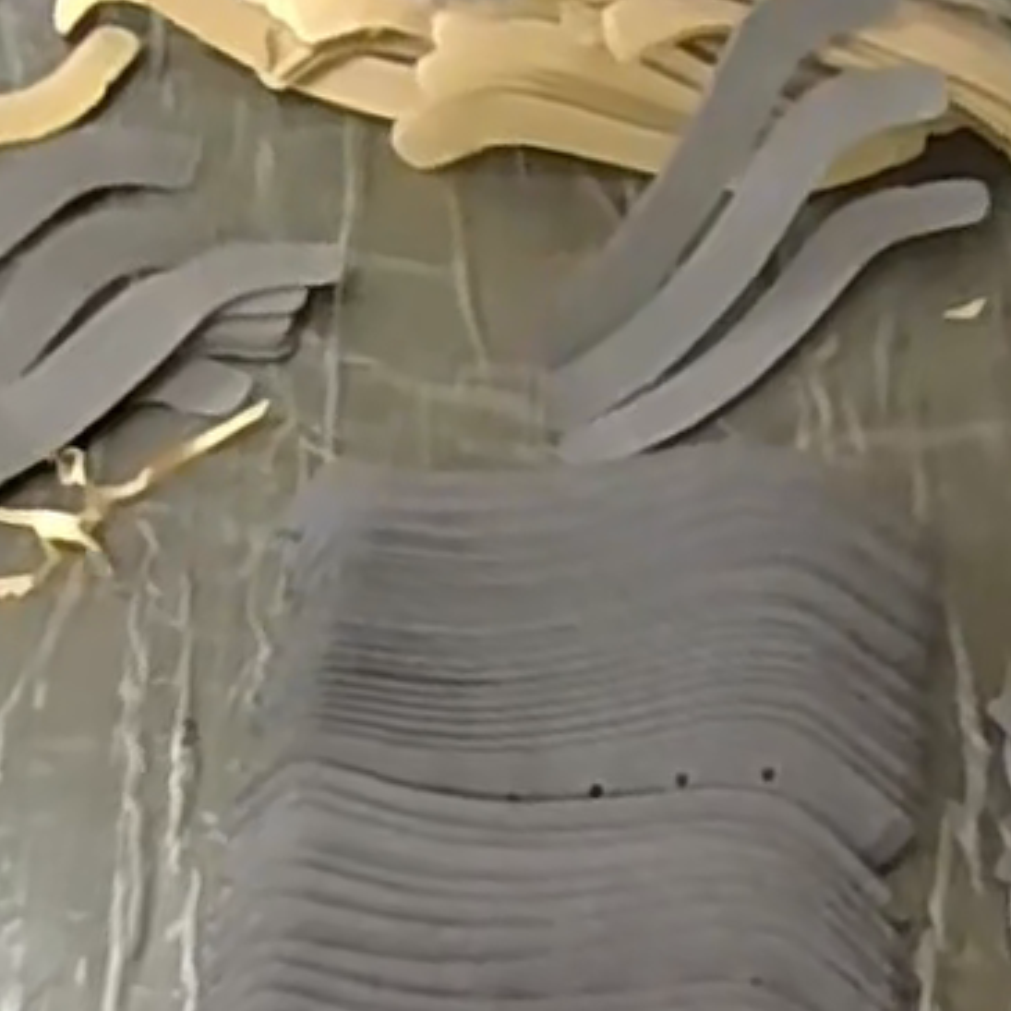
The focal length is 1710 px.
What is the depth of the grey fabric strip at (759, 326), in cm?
49.4
